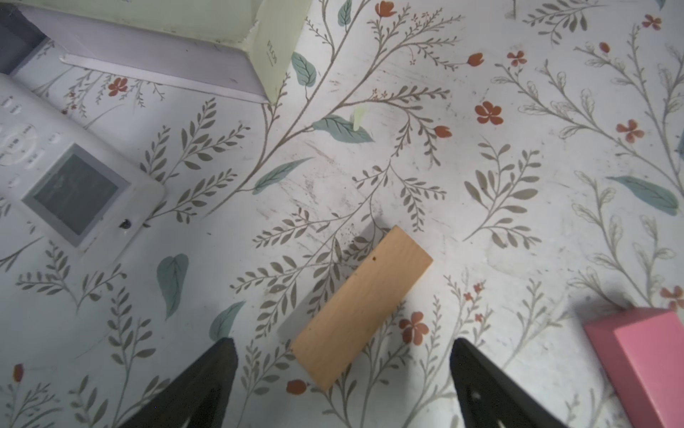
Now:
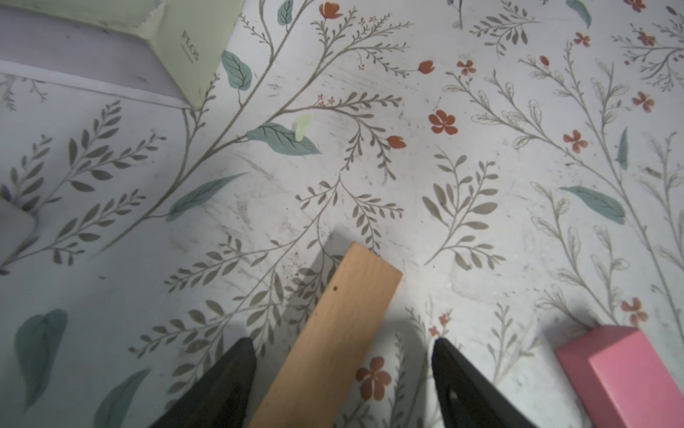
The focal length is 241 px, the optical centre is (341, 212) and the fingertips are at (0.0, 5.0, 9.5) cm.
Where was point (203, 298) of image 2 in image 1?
[281, 254]
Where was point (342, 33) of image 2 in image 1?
[396, 30]
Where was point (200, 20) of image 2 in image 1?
[279, 29]
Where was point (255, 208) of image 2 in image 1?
[319, 187]
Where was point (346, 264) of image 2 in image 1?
[386, 242]
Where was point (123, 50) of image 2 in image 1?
[225, 60]
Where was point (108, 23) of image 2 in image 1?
[221, 41]
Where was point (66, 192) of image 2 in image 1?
[181, 169]
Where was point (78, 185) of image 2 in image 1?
[190, 164]
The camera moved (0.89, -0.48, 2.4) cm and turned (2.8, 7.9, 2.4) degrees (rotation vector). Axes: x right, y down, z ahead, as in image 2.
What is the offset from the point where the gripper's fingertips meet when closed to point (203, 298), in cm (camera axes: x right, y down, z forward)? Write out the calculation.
In image 1: (281, 254)
Lens distortion: small
Corrected for the turn = (281, 254) rotated by (-2.8, -7.9, -2.4) degrees = (246, 272)
Parallax in x = 246 - 203 = 43 px
Pixels from centre = 246 - 341 = -95 px
Depth = (focal length * move right - pixels from centre * move ahead) / parallax = (241 * 0.89 - (-95) * 2.4) / 43 = (214.49 - (-228)) / 43 = 442.49 / 43 = 10.3 cm
Right of the camera ≈ -5.9 cm
Down from the camera ≈ 3.4 cm
Offset = (right, down, depth) - fingertips = (-5.9, 3.4, 10.3) - (0.0, 5.0, 9.5) = (-5.9, -1.6, 0.8) cm
Between the fingers? no
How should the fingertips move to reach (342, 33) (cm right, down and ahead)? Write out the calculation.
In image 1: (396, 30)
Lens distortion: small
Corrected for the turn = (396, 30) rotated by (-2.8, -7.9, -2.4) degrees = (354, 50)
Parallax in y = 50 - 33 = 17 px
Pixels from centre = 50 - 212 = -162 px
Depth = (focal length * move down - pixels from centre * move ahead) / parallax = (241 * (-0.48) - (-162) * 2.4) / 17 = (-115.68 - (-388.8)) / 17 = 273.12 / 17 = 16.1 cm
Right of the camera ≈ 0.1 cm
Down from the camera ≈ -11.3 cm
Offset = (right, down, depth) - fingertips = (0.1, -11.3, 16.1) - (0.0, 5.0, 9.5) = (0.1, -16.3, 6.6) cm
Between the fingers? no
